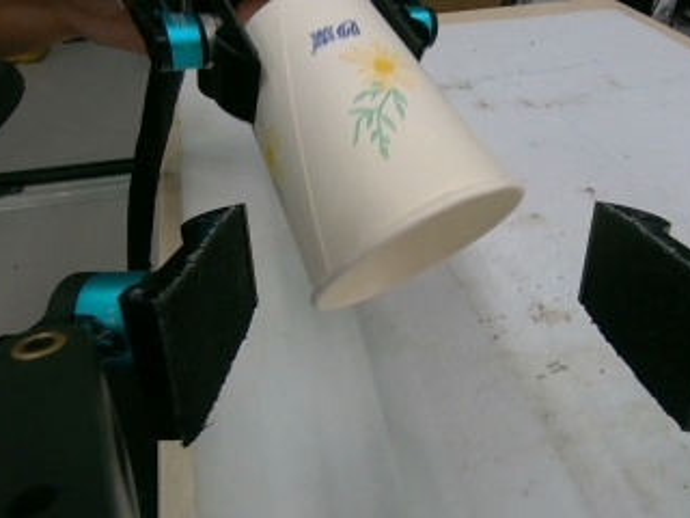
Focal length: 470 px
Prompt: camera to the surface at (559,186) distance pls
In mm, please.
Response: ~303 millimetres

Prompt: How far does the camera sit from the surface at (78,257)? In mm, please.
Response: ~1214 millimetres

Prompt: From where the camera stands, is the surface at (214,374) or the surface at (497,385) closer?
Response: the surface at (214,374)

Prompt: Please determine whether the surface at (673,445) is closer to the camera than the surface at (647,365). Yes or no?
Response: no

Prompt: What's the distance to the surface at (576,85) from the camera position? In mm, please.
Response: ~401 millimetres

Prompt: Find the distance between the surface at (576,85) and the surface at (647,365). In mm, please.
Response: ~397 millimetres

Prompt: Kindly provide the distance between the surface at (78,257) and the surface at (214,374). In mm, please.
Response: ~1294 millimetres

